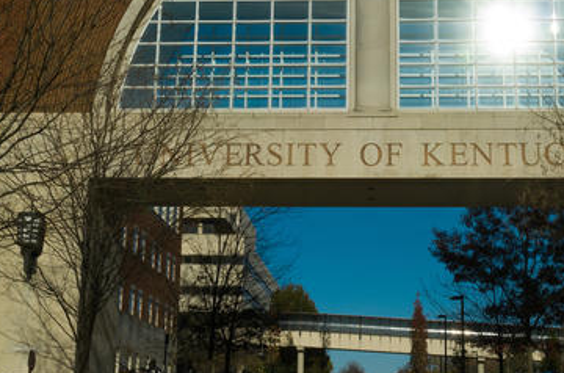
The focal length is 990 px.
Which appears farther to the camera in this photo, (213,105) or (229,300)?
(229,300)

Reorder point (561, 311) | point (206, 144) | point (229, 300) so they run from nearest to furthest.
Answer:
point (206, 144)
point (561, 311)
point (229, 300)

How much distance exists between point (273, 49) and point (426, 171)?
18.0 ft

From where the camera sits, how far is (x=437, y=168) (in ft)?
81.1

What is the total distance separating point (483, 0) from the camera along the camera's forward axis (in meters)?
26.7

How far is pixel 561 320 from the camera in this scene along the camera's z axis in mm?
39343

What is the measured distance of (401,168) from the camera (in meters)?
24.8

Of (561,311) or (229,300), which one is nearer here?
(561,311)

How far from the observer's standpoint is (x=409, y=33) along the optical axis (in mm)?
26739

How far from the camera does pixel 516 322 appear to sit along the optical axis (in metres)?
43.1

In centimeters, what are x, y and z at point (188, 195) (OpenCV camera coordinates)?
(-233, 21, 2507)

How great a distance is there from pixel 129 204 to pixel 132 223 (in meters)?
4.60

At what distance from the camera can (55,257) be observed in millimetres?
25872

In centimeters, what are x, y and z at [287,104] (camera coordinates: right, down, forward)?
(15, -220, 2646)

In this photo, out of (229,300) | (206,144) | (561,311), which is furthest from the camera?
(229,300)

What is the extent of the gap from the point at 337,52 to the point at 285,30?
1560 mm

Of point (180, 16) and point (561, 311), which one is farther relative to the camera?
point (561, 311)

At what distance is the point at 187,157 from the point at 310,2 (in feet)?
19.3

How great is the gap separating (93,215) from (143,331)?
4038cm

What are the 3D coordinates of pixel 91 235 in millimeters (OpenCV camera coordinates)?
(-4521, 1160, 23972)

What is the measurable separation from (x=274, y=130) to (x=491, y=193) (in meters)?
6.10

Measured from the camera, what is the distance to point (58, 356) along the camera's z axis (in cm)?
2547

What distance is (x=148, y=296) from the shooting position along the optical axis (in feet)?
215
